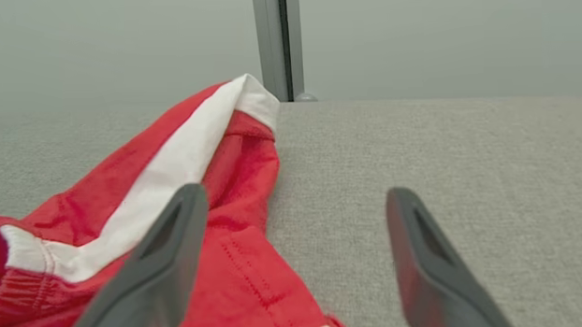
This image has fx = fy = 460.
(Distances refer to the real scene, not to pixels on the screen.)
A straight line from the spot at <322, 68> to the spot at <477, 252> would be 19.4 inches long.
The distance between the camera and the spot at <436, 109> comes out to 14.9 inches.
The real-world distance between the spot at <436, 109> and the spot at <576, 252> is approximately 7.2 inches.
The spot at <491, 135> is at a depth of 12.8 inches.
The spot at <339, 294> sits 8.1 inches from the camera.
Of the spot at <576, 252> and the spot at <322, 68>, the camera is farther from the spot at <322, 68>.
